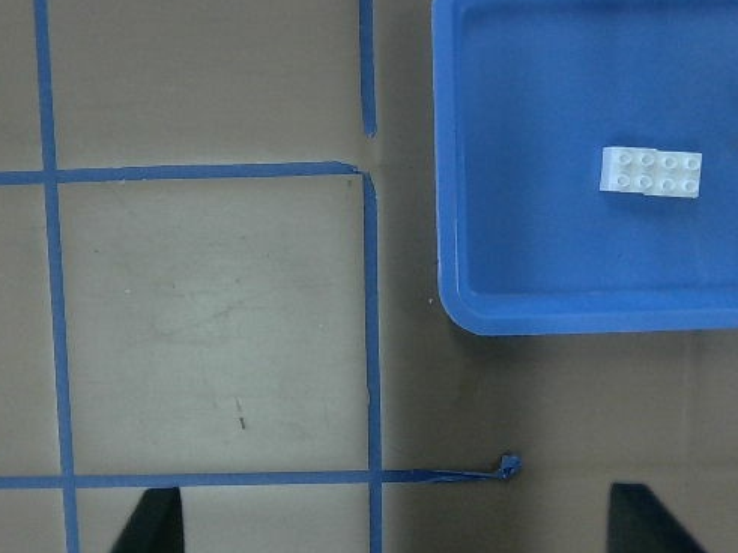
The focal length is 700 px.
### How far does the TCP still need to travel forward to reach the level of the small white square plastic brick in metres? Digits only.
0.349

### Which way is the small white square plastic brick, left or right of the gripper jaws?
right

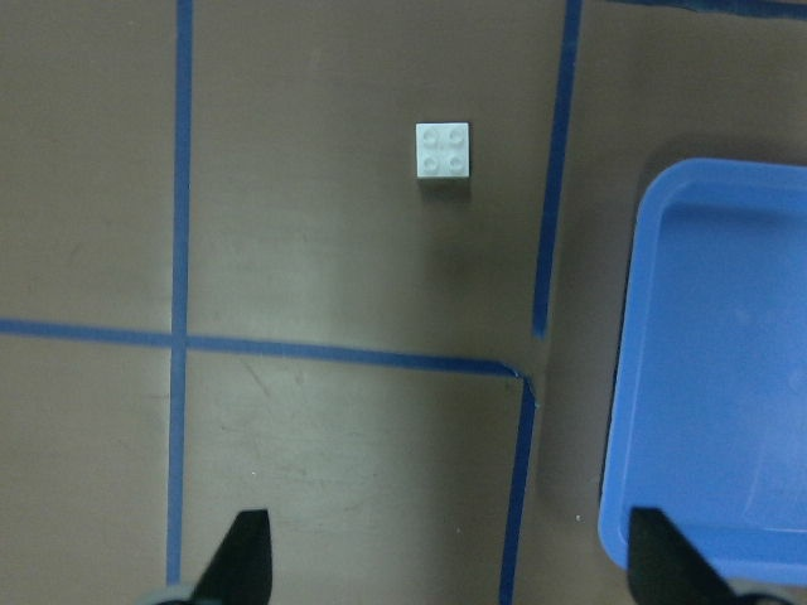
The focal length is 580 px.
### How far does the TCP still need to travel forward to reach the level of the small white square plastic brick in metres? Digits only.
0.227

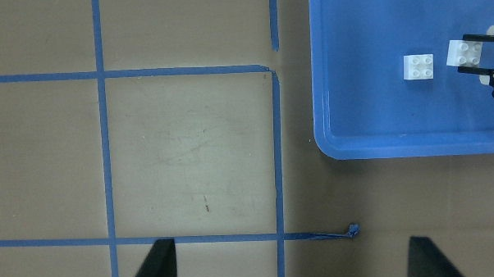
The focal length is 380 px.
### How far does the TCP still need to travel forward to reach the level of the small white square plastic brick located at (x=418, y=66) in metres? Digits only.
0.347

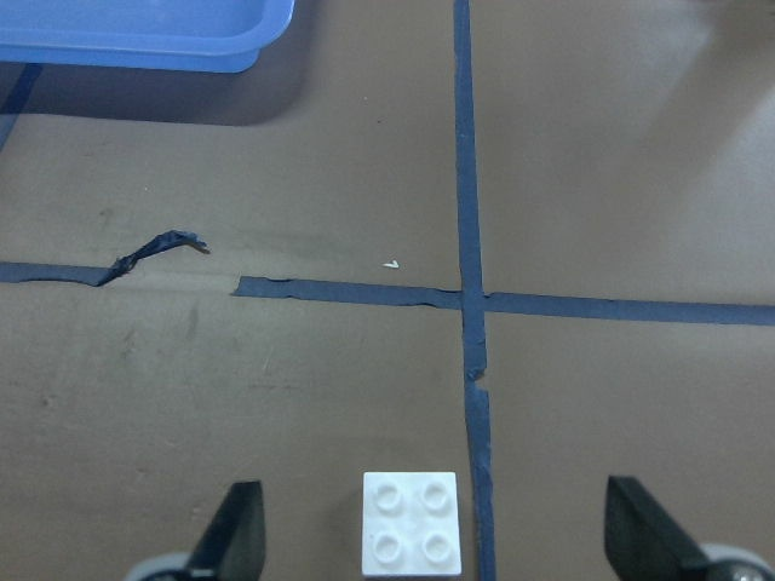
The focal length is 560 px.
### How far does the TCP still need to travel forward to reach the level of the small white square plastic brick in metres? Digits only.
0.024

